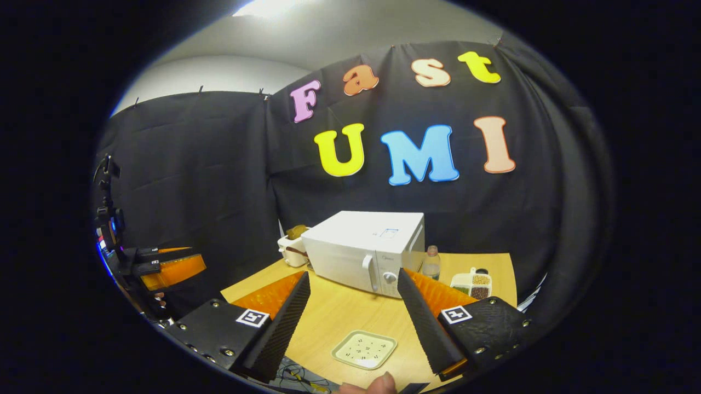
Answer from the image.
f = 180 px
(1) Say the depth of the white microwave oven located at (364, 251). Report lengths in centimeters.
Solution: 49.8 centimeters
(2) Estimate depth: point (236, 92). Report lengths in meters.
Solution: 0.995 meters
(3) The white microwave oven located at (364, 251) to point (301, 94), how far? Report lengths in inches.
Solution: 50.1 inches
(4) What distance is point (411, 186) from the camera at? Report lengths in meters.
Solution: 0.831 meters
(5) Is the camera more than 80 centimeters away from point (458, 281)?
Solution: no
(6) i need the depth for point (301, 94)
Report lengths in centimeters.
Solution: 104.6 centimeters
